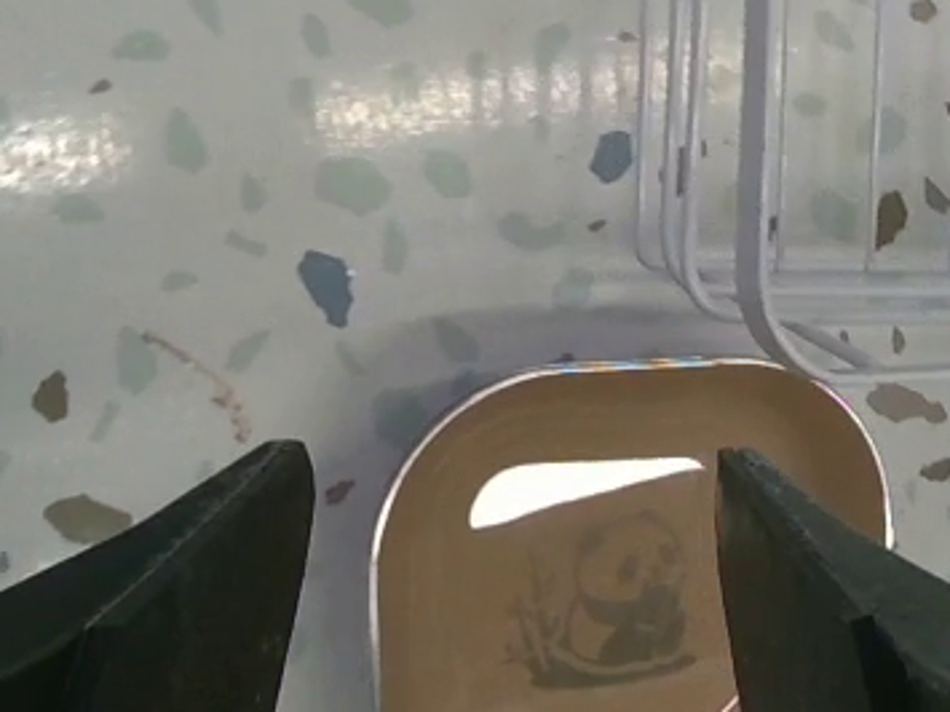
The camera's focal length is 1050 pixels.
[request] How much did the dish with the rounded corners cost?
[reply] I can't tell its price from the photo.
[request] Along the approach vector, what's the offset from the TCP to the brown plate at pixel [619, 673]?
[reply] 1.5 in
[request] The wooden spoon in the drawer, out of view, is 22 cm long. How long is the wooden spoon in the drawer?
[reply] 22 cm
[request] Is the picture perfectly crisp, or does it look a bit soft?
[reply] The picture looks a bit soft, with fine details slightly blurred.
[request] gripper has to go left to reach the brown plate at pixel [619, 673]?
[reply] No
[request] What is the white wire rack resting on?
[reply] The white wire rack is resting on a pale speckled surface.
